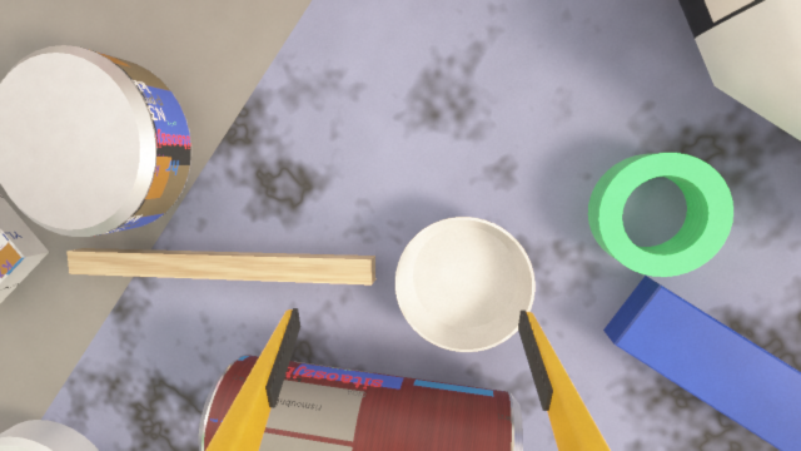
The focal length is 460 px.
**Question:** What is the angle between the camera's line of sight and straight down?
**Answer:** 12°

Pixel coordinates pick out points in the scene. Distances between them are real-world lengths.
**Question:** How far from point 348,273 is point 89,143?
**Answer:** 12.7 cm

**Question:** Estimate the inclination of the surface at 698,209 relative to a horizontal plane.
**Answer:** 90°

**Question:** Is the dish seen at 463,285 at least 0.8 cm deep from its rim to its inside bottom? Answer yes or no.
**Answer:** Yes

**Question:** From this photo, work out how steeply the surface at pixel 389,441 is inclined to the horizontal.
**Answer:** 31°

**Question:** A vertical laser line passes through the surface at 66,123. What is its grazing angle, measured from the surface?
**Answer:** 90°

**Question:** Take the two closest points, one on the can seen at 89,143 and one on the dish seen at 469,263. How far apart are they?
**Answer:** 11.4 cm

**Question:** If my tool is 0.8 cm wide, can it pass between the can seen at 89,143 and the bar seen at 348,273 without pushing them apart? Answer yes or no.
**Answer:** Yes

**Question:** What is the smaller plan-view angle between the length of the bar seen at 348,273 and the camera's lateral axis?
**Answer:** 0°

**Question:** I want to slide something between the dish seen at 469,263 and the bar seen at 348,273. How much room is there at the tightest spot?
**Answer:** 1.4 cm

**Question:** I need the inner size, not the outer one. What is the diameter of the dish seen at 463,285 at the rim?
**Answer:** 5.8 cm

